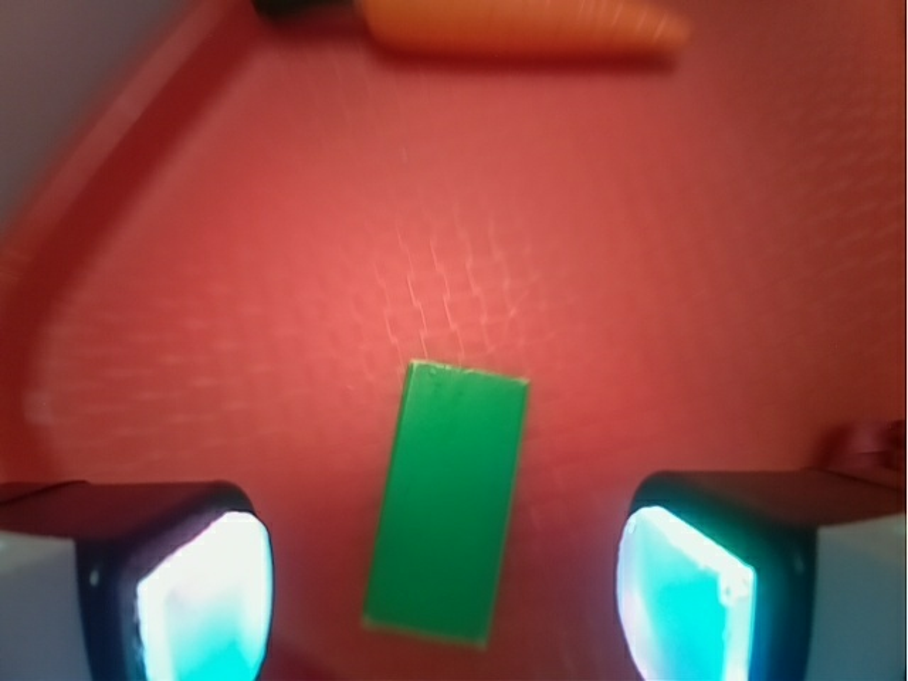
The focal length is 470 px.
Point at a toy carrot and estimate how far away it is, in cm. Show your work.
Position in the image: (518, 24)
Endpoints: (369, 30), (690, 30)
Size in pixels = 690 - 369 = 321 px
Physical size ≈ 9.8 cm
Depth = focal length × physical size / size in pixels = 470 × 9.8 / 321 = 14.3 cm
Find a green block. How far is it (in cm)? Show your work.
Position in the image: (449, 501)
Endpoints: (424, 636), (470, 369)
Size in pixels = √((470 - 424)² + (636 - 369)²) = 271 px
Physical size ≈ 6.4 cm
Depth = focal length × physical size / size in pixels = 470 × 6.4 / 271 = 11.1 cm
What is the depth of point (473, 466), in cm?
11.3
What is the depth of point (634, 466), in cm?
12.7
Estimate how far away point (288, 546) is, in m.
0.126
